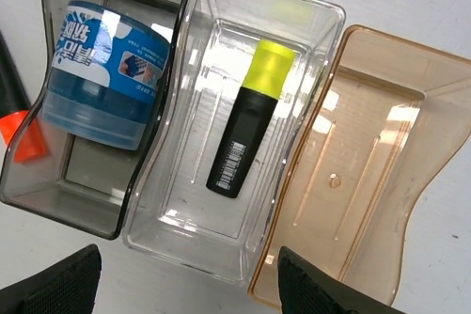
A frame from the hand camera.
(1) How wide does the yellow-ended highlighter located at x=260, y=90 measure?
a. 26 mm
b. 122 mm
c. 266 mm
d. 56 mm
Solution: a. 26 mm
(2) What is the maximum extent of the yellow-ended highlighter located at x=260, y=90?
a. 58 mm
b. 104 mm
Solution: b. 104 mm
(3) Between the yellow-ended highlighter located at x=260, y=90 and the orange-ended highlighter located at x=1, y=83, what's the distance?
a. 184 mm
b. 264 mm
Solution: a. 184 mm
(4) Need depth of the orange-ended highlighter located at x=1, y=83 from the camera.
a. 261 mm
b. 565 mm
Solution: a. 261 mm
